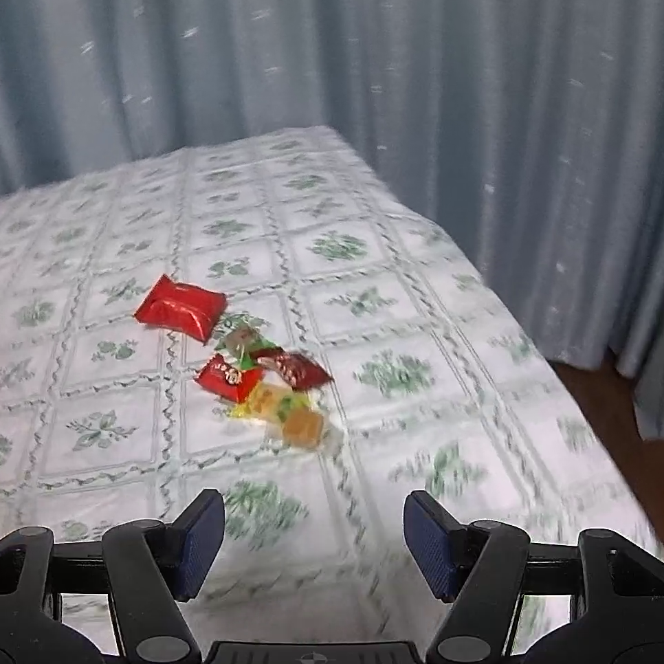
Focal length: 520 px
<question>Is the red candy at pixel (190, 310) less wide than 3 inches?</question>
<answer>Yes</answer>
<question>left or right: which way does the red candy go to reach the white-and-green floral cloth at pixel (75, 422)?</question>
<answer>Left</answer>
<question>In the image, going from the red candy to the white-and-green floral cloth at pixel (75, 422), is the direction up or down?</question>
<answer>Down</answer>
